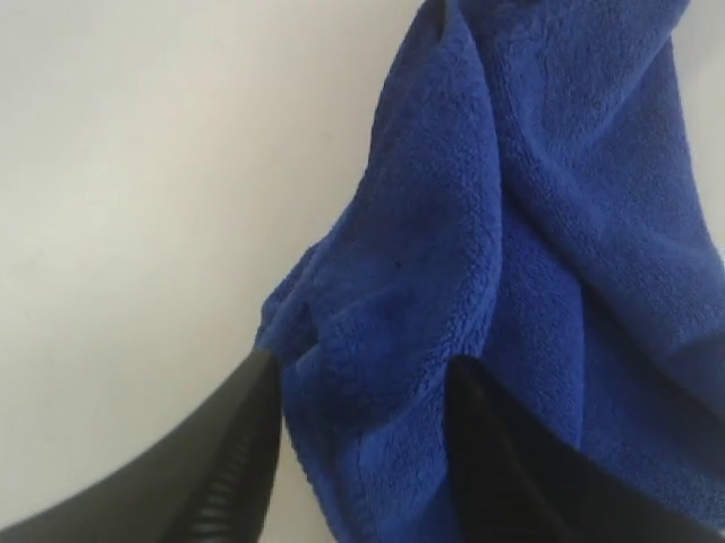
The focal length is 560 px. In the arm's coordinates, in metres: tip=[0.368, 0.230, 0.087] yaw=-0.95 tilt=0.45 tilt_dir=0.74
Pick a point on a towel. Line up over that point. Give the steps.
Towel: pixel (522, 231)
Spot straight below the gripper: (369, 359)
Error right in the image ≈ 0.045 m
Error up in the image ≈ 0.042 m
Image right, in the arm's axes = (cos(yaw), sin(yaw)) = (cos(-0.95), sin(-0.95)) = (0.582, -0.813)
Image up, in the arm's axes = (-sin(yaw), cos(yaw)) = (0.813, 0.582)
Move = error right × image right + error up × image up = 0.045 × (0.582, -0.813) + 0.042 × (0.813, 0.582) = (0.060, -0.012) m
New position = tip + move = (0.368, 0.230) + (0.060, -0.012) = (0.428, 0.218) m
Length of the move = √(0.060² + (-0.012)²) = 0.061 m
Lined up to begin with (within 0.02 m)? 0.061 ≥ 0.02, so no
